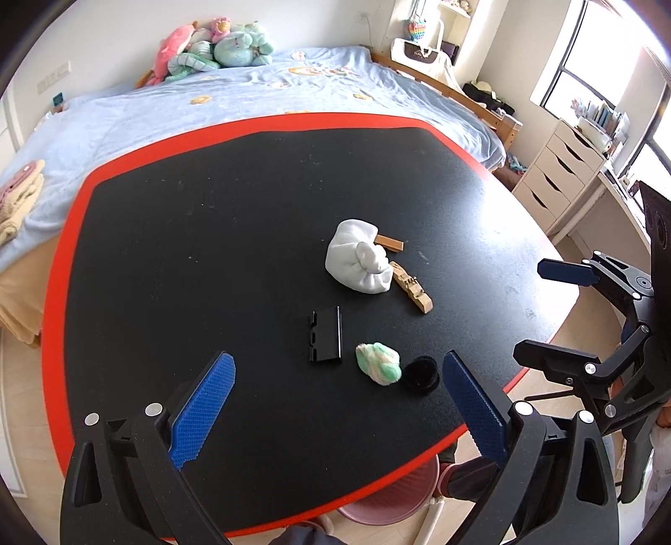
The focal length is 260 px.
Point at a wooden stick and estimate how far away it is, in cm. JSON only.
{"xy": [390, 242], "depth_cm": 25.6}
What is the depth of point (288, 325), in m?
0.20
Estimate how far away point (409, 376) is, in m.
0.18
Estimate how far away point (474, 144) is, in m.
0.68
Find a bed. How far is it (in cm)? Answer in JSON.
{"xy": [252, 92], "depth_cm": 60.5}
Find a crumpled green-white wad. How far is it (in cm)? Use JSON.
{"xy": [378, 363], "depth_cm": 17.7}
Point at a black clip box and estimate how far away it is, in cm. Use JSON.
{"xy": [325, 340], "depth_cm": 19.3}
